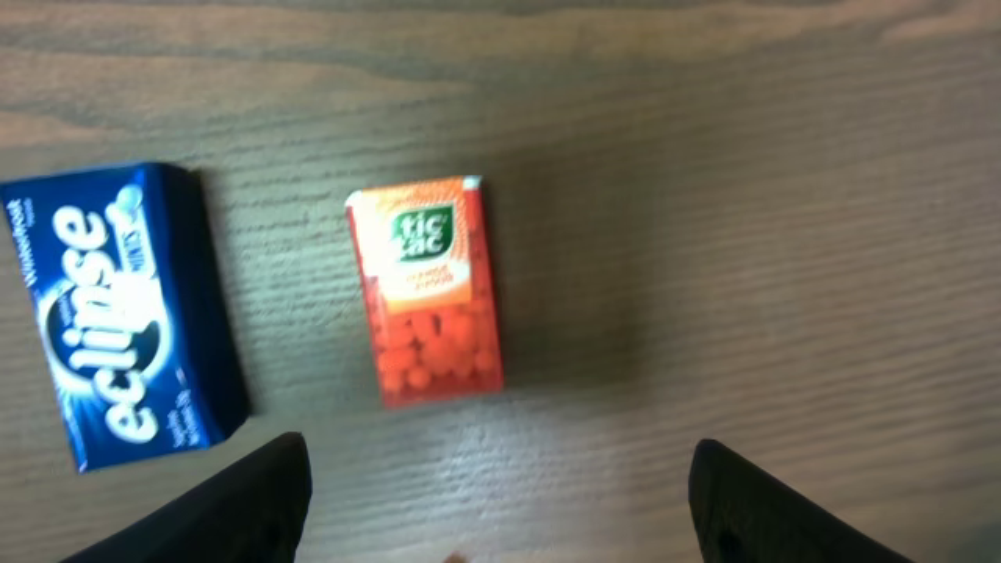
Question: In the real world, how wide is the orange box at (426, 290), in mm?
Answer: Roughly 36 mm

Question: Can you tell how far the blue box at (127, 313) is from the camera, in mm?
Answer: Roughly 131 mm

